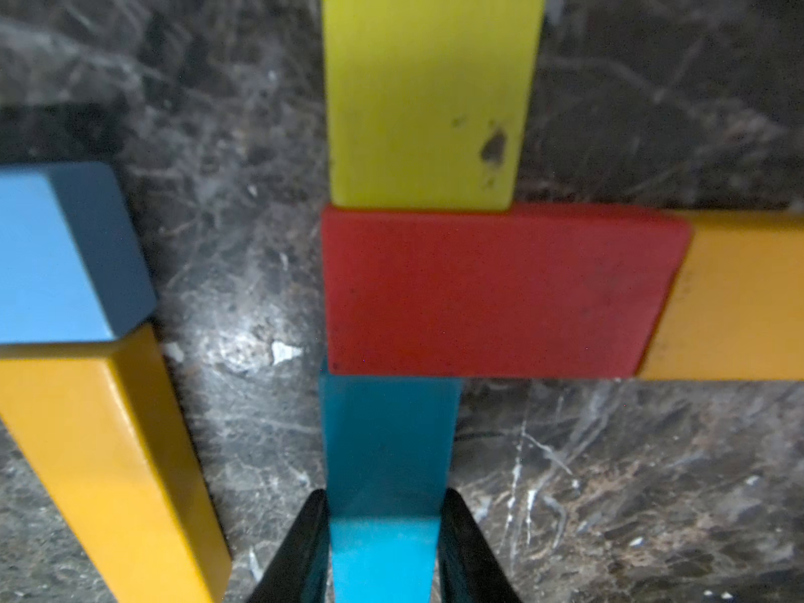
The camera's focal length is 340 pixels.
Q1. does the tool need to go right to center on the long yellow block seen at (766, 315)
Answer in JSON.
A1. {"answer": true}

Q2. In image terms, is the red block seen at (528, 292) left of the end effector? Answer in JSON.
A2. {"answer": false}

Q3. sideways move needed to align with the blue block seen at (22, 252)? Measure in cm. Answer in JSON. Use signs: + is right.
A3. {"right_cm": -6.1}

